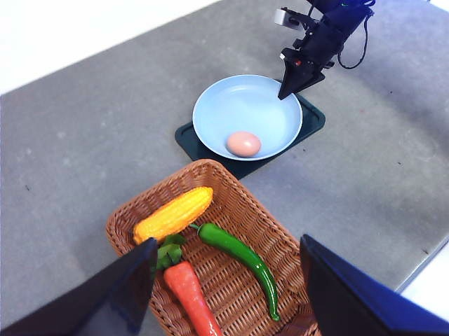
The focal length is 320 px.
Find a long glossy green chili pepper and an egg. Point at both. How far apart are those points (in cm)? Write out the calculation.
Long glossy green chili pepper: at (214, 236), depth ≈ 45.8 cm
Egg: at (243, 143), depth ≈ 57.3 cm
Gap in the image plane ≈ 14.9 cm
Depth gap = 57.3 - 45.8 = 11.5 cm
Total distance = sqrt(gap in the image plane^2 + depth gap^2) = sqrt(14.9^2 + 11.5^2) = 18.8 cm
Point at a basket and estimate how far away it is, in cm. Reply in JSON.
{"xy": [233, 292], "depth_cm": 44.5}
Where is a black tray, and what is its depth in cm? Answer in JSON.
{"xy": [313, 119], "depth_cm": 64.2}
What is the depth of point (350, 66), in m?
0.74
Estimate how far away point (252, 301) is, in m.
0.44
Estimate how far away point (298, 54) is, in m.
0.58
